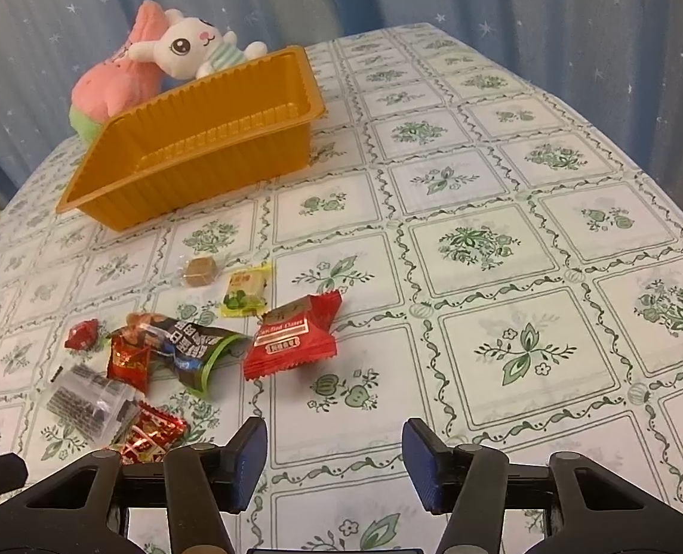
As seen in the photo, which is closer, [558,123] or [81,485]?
[81,485]

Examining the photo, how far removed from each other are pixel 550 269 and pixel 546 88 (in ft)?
2.473

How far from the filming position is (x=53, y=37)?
81.1 centimetres

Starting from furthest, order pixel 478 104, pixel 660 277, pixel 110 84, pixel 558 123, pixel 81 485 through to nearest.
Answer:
pixel 110 84 → pixel 478 104 → pixel 558 123 → pixel 660 277 → pixel 81 485

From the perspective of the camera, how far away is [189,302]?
0.317 meters

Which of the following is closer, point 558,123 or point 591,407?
point 591,407

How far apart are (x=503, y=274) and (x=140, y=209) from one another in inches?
13.02

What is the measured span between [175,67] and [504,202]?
0.501 metres

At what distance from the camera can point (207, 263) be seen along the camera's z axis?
1.081 feet

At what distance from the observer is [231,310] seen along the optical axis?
11.59 inches

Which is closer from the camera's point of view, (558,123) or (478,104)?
(558,123)

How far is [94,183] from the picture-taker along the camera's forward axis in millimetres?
427

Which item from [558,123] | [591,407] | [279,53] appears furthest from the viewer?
[279,53]

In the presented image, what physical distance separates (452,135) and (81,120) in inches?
20.68

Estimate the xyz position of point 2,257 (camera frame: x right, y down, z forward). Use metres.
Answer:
(-0.461, -0.040, 0.482)

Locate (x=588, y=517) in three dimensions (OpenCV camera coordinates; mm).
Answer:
(42, 39, 58)

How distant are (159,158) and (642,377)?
542mm

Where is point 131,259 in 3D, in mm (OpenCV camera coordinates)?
(-193, -19, 380)

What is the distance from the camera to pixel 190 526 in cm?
6.0

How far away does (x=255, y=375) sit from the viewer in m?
0.225

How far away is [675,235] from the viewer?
0.250 m

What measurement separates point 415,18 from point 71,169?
687 mm

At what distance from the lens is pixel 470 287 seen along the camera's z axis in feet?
0.863
